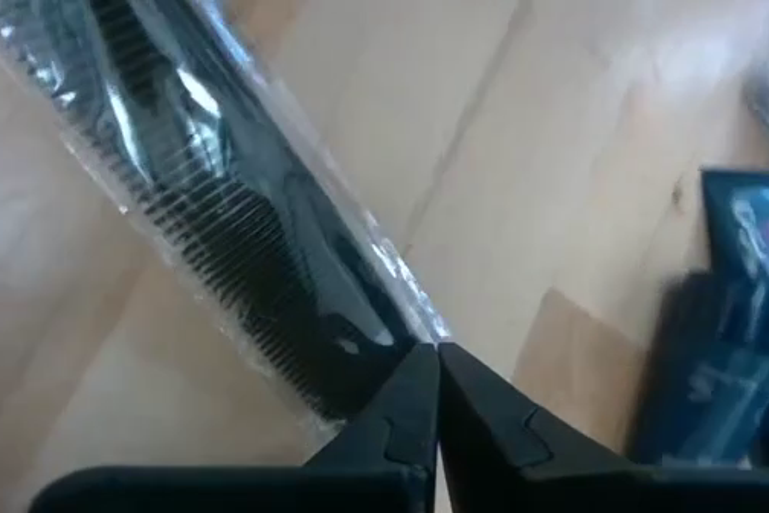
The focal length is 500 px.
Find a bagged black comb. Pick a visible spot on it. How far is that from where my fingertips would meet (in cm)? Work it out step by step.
Where the fingertips would meet: at (442, 365), depth ≈ 11.0 cm
Bagged black comb: at (141, 67), depth ≈ 8.8 cm
Ahead = object depth − fingertip depth = 8.8 − 11.0 = -2.2 cm
Right of the fingertips ≈ -5.6 cm
Down from the fingertips ≈ -5.7 cm
Distance = √(ahead² + right² + down²) = √((-2.2)² + (-5.6)² + (-5.7)²) = 8.3 cm
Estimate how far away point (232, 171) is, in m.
0.095
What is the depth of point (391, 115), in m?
0.111
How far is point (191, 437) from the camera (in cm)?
9.4
